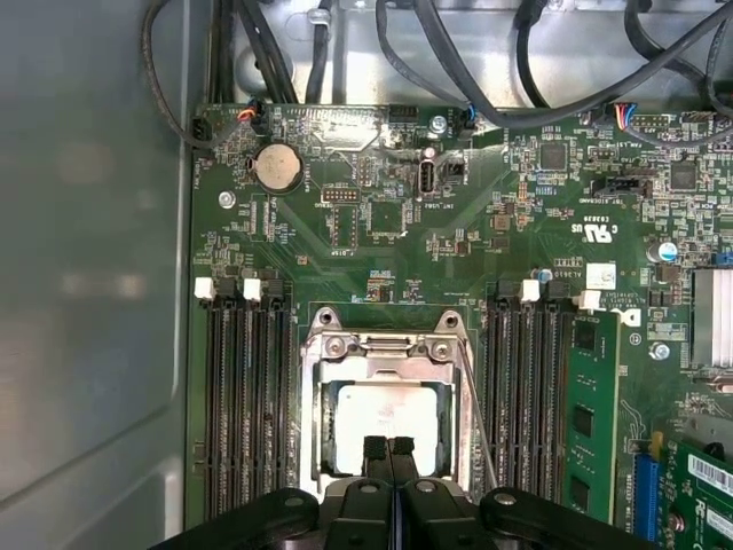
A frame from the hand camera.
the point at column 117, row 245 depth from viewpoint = 6 in.
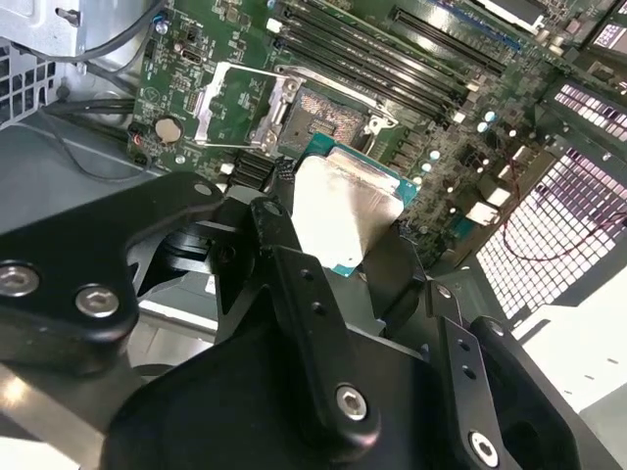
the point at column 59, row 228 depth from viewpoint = 3 in.
